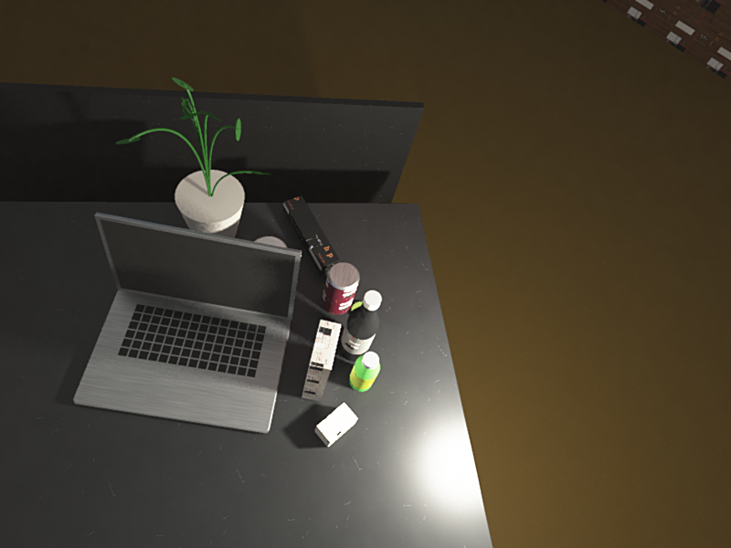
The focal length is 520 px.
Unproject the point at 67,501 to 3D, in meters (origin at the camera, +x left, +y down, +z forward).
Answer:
(0.501, 0.383, 0.878)

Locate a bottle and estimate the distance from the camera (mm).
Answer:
(360, 328), 964 mm

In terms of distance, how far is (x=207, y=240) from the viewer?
92.6cm

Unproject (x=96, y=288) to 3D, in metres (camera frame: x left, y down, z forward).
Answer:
(0.553, 0.029, 1.075)

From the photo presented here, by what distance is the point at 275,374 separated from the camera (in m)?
1.037

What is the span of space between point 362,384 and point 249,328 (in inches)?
10.19

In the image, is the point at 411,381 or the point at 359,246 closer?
the point at 411,381

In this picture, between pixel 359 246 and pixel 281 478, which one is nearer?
pixel 281 478

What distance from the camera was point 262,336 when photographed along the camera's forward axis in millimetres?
1071

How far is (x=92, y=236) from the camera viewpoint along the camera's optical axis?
1.132 metres

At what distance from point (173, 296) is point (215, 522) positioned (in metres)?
0.440

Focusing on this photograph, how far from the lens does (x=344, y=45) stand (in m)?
2.707

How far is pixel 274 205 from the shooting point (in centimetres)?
125.5

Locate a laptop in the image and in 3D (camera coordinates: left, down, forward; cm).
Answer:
(191, 326), at (35.1, 10.6, 105.5)

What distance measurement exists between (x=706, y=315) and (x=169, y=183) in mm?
2185

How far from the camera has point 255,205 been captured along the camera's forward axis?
4.086 ft

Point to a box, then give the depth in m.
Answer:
[310,235], 1.185 m

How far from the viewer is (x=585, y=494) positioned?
1754 millimetres

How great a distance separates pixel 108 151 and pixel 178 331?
1.819 ft

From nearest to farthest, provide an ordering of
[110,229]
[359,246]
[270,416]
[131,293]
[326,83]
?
[110,229]
[270,416]
[131,293]
[359,246]
[326,83]
